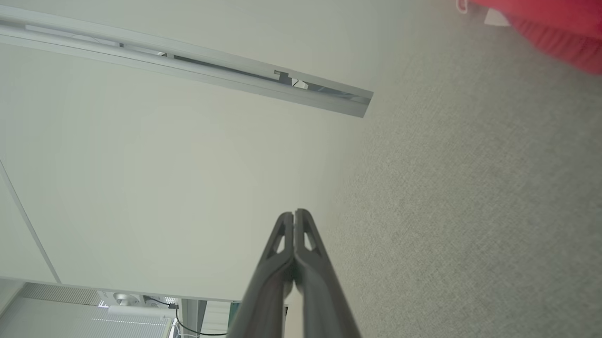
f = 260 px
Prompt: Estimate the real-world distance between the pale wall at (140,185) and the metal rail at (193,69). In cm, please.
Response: 38.6

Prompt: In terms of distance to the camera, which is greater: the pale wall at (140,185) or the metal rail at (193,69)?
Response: pale wall

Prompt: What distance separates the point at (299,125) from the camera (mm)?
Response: 717

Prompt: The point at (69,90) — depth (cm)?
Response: 63.8

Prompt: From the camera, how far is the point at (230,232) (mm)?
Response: 866

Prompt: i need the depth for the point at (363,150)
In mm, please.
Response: 379

